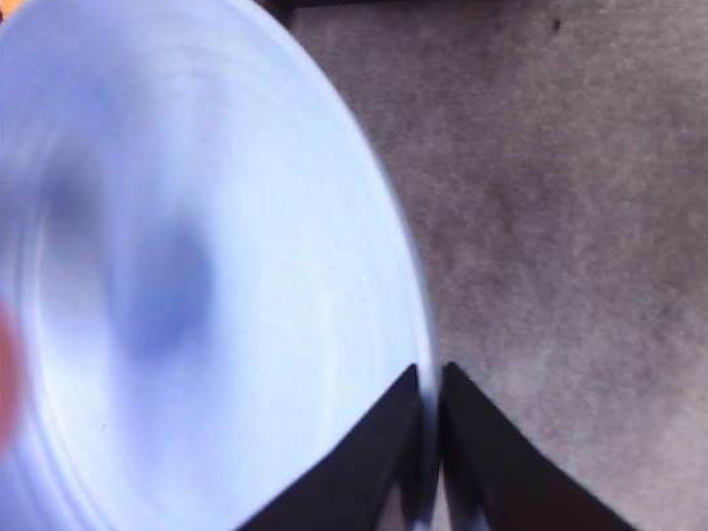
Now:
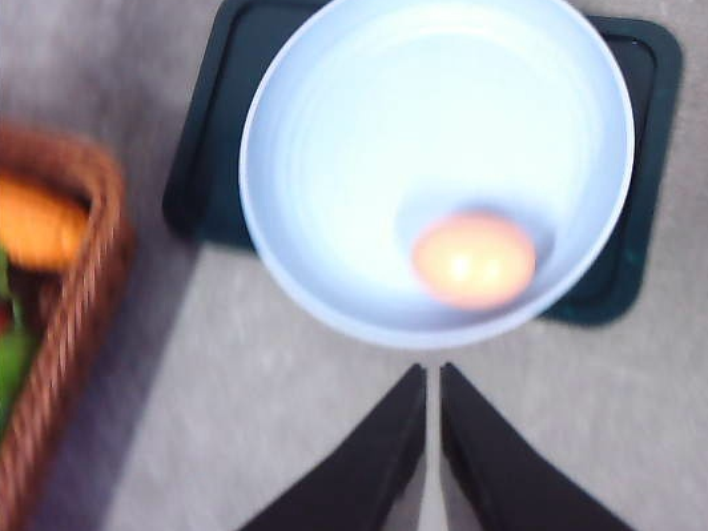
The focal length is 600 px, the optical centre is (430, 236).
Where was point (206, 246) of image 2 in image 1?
[298, 11]
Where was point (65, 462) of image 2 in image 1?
hidden
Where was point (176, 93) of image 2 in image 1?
out of view
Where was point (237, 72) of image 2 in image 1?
out of view
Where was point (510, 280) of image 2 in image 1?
out of view
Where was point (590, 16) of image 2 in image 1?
out of view
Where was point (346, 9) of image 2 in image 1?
out of view
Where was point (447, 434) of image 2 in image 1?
on the gripper
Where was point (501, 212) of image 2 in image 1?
out of view
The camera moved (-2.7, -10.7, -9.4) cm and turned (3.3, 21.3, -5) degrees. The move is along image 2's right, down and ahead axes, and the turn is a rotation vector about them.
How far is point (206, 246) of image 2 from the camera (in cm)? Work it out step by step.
In image 1: (298, 11)
Lens distortion: small
Without the rotation = (298, 11) rotated by (-3.3, -21.3, 5) degrees = (60, -6)
Parallax in y = -6 - 246 = -252 px
Pixels from centre = -6 - 236 = -242 px
Depth = (focal length * move down - pixels from centre * move ahead) / parallax = (600 * (-10.7) - (-242) * (-9.4)) / (-252) = (-6420 - 2274.8) / (-252) = -8694.8 / (-252) = 34.5 cm
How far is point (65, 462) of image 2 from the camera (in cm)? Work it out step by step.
In image 1: hidden, so can't triangulate
Depth by eye ≈ 33.3 cm
